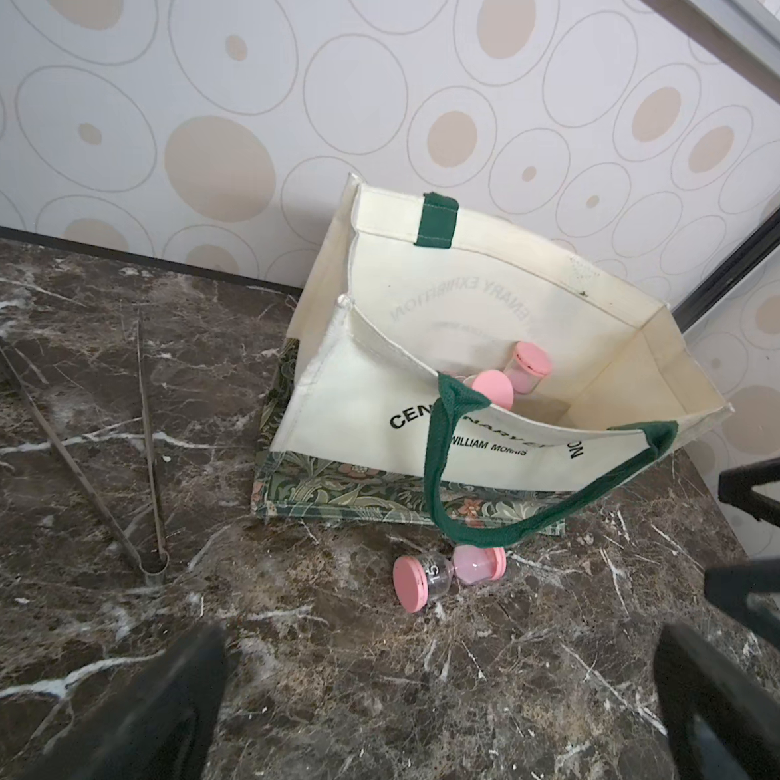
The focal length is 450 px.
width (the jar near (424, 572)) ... 49 mm.
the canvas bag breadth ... 313 mm.
